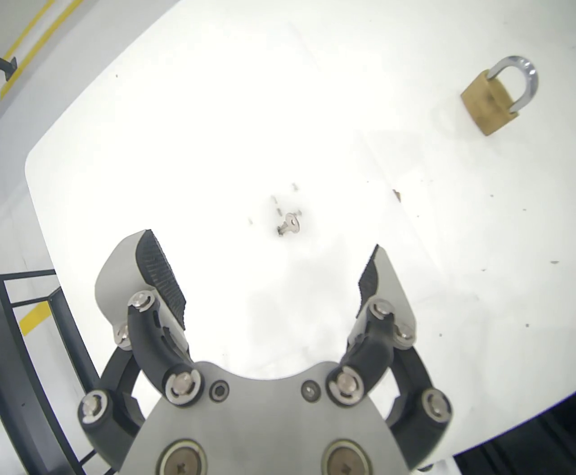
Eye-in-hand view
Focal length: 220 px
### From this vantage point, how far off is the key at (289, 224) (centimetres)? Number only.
23

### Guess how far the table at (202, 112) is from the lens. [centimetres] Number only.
25

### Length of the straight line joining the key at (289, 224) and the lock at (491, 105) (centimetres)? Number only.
20

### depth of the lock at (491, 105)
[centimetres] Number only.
16

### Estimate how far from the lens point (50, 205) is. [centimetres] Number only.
31

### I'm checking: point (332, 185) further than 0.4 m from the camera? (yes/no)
No

